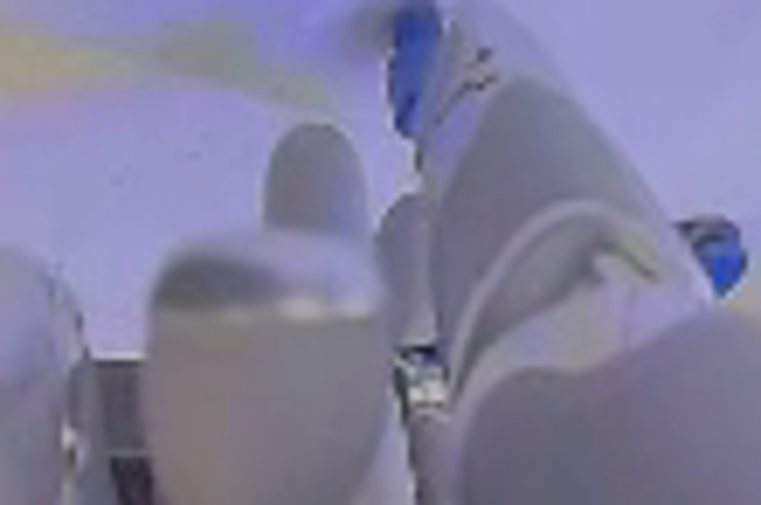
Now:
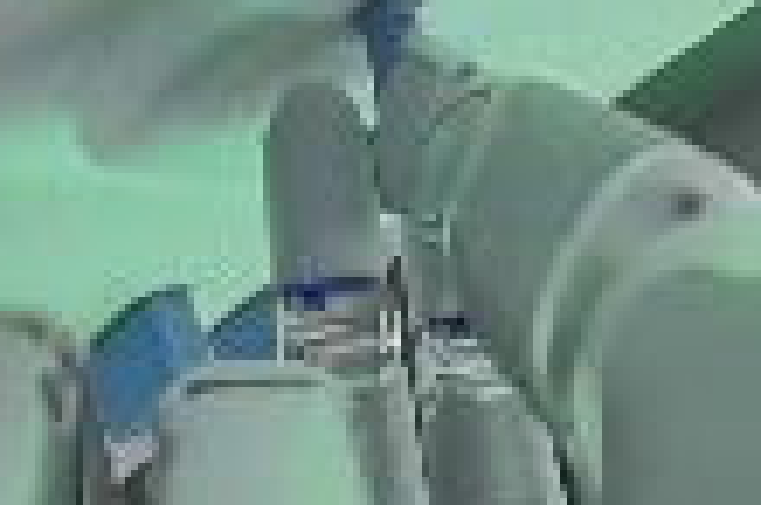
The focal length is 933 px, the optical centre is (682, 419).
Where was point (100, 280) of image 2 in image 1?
out of view
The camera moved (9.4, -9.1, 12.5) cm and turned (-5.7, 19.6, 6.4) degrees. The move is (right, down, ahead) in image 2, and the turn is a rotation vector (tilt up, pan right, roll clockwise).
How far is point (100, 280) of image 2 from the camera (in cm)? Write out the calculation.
Same point in image 1: out of view, so can't triangulate
Depth ≈ 14.5 cm
